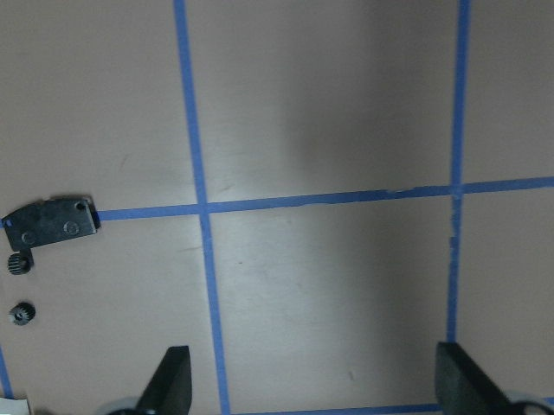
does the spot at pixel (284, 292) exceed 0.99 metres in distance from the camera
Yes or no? no
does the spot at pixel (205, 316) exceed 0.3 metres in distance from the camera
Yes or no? yes
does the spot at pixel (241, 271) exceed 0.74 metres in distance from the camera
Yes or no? no
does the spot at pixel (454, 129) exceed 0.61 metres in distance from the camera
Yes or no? no
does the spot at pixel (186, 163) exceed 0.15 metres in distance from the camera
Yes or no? yes
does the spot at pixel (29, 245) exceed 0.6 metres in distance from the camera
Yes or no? no
